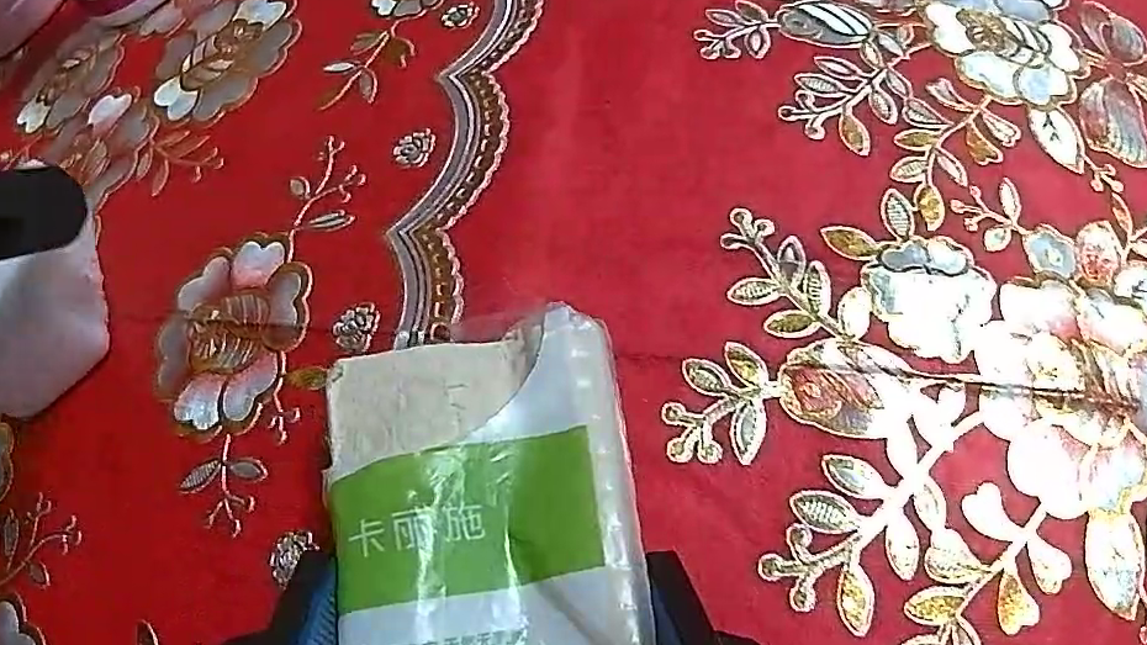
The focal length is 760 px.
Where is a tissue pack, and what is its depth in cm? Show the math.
Pixel: (482, 555)
Edge pixels: (337, 575), (642, 551)
Apparent size = √((642 − 337)² + (575 − 551)²) = 306 px
Real size ≈ 4.5 cm
Distance from the camera = focal length × real size ÷ apparent size = 760 × 4.5 ÷ 306 = 11.2 cm
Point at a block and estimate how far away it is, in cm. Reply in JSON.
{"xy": [25, 332], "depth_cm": 15.6}
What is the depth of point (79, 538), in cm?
15.9
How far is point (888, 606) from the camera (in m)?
0.114
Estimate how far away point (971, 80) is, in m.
0.150
